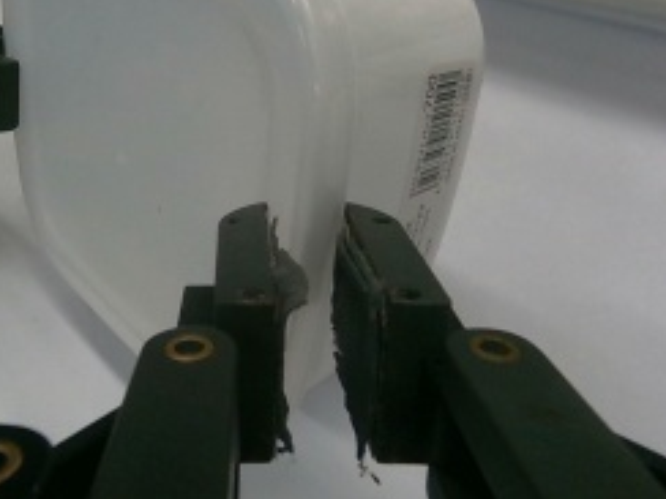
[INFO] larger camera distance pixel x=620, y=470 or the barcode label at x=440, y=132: the barcode label at x=440, y=132
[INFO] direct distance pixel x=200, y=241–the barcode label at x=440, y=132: 2.4 in
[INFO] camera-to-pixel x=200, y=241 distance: 5.7 in
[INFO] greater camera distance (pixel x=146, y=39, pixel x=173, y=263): pixel x=173, y=263
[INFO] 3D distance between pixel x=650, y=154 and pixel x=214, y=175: 6.1 in
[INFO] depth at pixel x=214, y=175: 5.0 in
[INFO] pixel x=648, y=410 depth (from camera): 6.7 in
